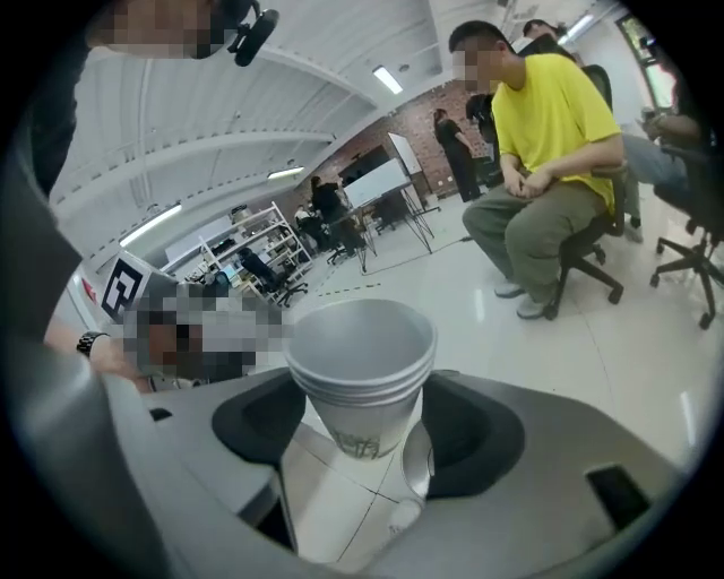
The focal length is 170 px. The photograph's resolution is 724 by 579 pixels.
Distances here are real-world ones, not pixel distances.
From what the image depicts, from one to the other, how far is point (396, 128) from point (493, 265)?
404.6 cm

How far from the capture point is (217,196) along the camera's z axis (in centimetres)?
281.9

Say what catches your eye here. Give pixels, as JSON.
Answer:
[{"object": "cups", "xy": [363, 372]}]

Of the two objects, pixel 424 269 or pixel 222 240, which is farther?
pixel 222 240

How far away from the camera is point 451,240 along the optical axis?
5.524 ft

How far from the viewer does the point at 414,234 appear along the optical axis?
8.046 ft

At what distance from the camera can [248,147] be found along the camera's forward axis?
231.9 centimetres

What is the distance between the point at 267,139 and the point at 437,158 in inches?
139.22

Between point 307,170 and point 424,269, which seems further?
point 307,170

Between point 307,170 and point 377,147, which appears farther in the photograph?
point 307,170

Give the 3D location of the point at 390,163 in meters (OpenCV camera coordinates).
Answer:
(0.255, -1.083, 1.332)

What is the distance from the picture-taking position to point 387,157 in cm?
305.3

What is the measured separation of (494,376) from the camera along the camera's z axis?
530 millimetres

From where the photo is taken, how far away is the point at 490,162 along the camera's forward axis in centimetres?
230.7

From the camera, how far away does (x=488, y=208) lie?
60.4 cm

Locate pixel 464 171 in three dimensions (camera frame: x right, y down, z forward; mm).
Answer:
(1592, -1761, 2139)

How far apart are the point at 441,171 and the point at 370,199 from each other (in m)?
3.031

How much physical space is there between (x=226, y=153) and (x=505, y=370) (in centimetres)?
423.4
